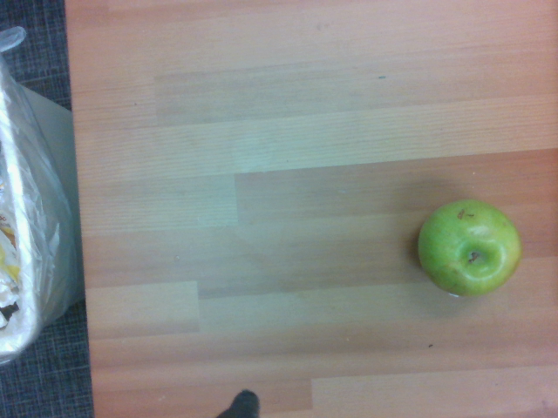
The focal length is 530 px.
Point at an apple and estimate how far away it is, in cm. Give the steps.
Position in the image: (469, 243)
Edge pixels: (433, 213), (503, 282)
Apparent size = √((503 − 433)² + (282 − 213)²) = 98 px
Real size ≈ 6.5 cm
Distance from the camera = focal length × real size / apparent size = 530 × 6.5 / 98 = 35.2 cm
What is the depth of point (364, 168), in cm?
41.6
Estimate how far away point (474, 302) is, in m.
0.412
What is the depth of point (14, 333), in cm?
51.5
